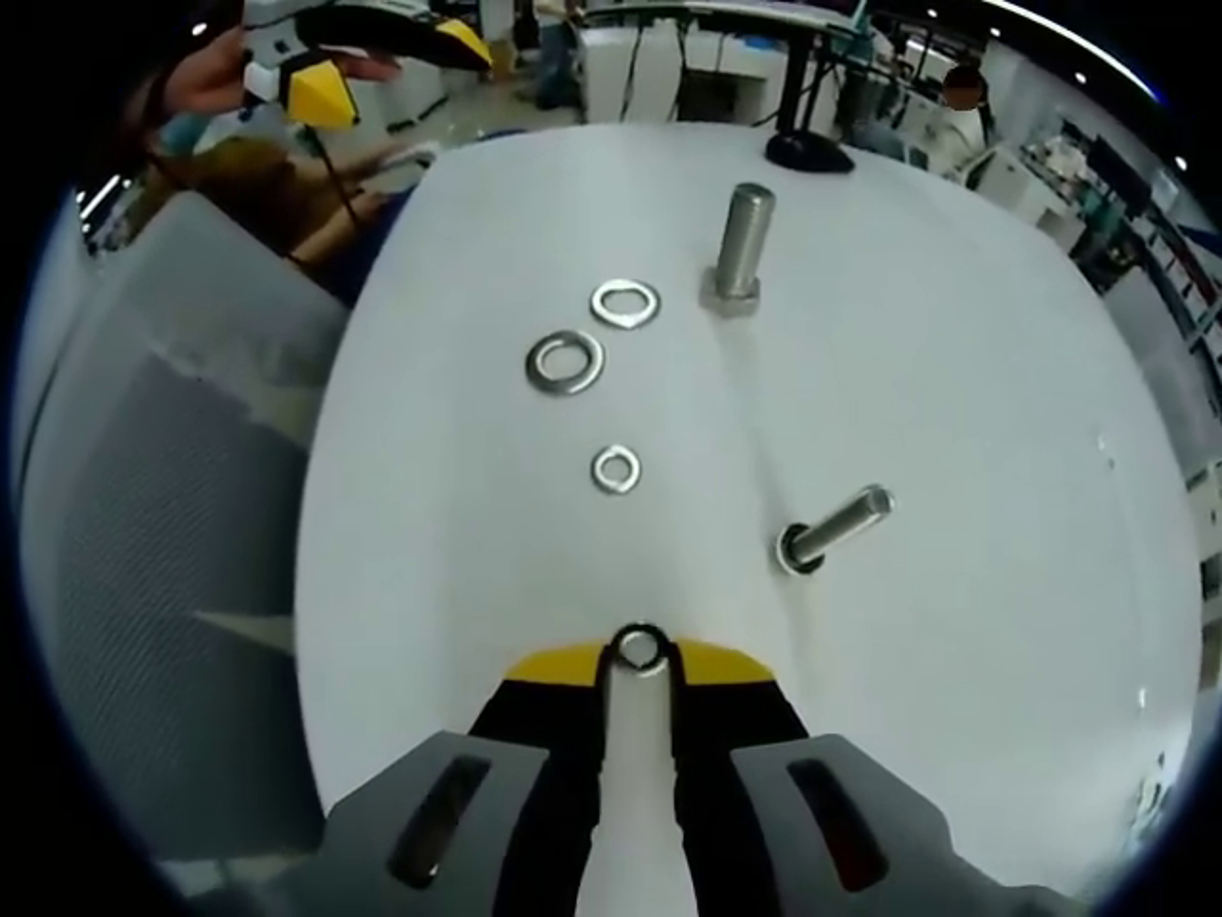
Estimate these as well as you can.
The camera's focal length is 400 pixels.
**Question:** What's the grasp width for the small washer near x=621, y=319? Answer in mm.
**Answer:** 35 millimeters

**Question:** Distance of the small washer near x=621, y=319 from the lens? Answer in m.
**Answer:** 0.189 meters

